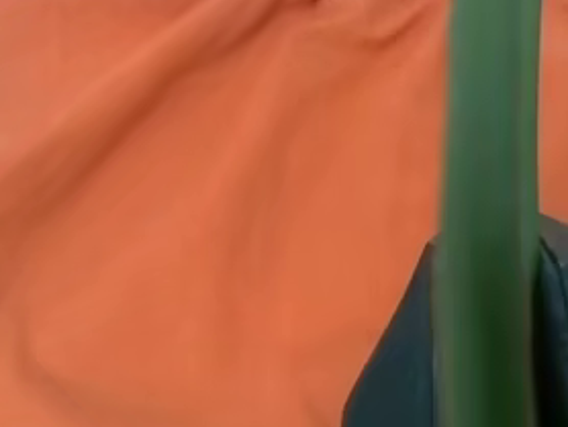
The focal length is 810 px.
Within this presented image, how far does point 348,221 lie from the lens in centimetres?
23.1

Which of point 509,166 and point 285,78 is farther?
point 285,78

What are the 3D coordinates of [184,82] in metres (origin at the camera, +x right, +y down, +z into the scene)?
(-0.031, -0.042, 0.263)

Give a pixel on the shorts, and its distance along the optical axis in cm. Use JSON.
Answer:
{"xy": [123, 178], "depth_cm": 25.5}

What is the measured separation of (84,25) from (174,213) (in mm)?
73

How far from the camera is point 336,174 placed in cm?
23.9

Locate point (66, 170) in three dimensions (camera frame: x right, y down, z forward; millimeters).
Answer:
(-64, -13, 254)

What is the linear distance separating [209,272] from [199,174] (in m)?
0.031

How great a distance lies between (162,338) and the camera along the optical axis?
0.764 ft

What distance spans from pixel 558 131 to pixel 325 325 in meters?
0.083

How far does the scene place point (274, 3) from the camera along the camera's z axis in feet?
0.894

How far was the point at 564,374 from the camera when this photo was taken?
2.46 inches

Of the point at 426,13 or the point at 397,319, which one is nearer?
the point at 397,319

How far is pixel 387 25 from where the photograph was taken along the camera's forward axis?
263 mm

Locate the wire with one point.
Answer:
(493,117)

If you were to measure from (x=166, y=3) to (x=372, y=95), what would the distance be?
0.251 ft

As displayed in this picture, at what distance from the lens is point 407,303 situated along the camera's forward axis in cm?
7.5

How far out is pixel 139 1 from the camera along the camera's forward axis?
27.2cm
